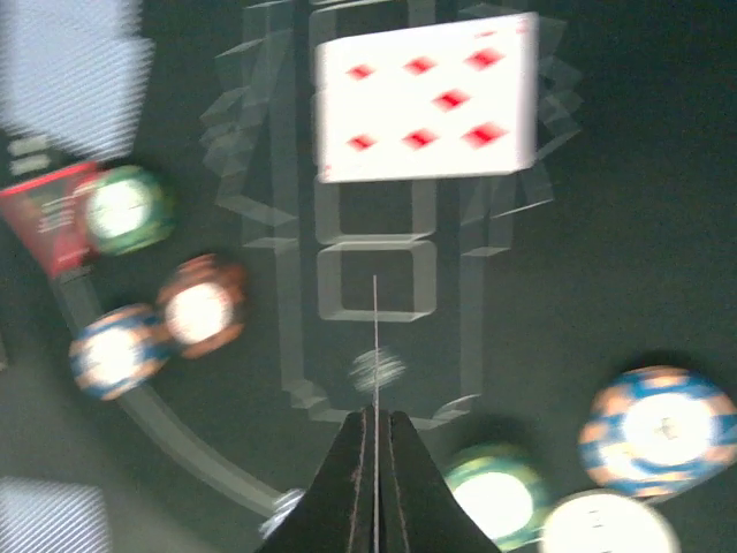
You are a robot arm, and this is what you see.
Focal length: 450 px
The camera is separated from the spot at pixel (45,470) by 28 cm.
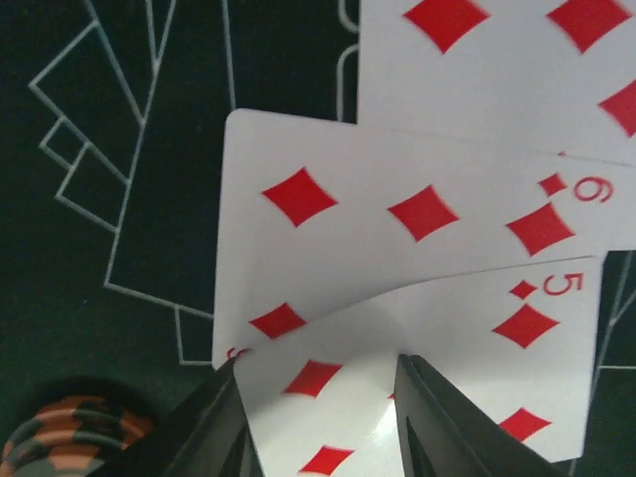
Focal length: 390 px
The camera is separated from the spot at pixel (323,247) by 8 cm.
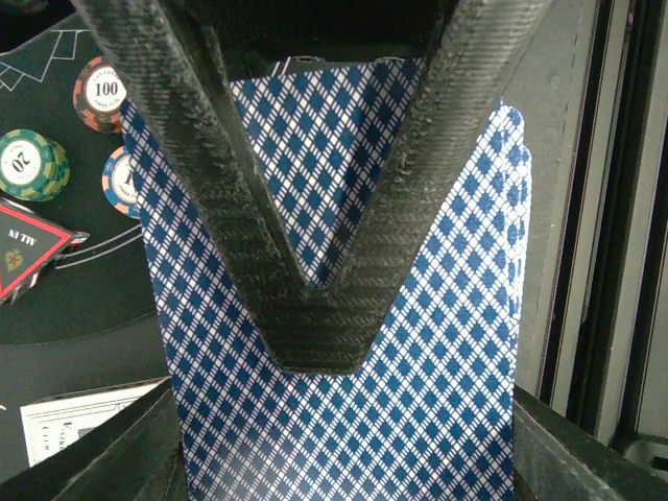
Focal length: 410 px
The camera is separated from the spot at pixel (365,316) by 7 cm.
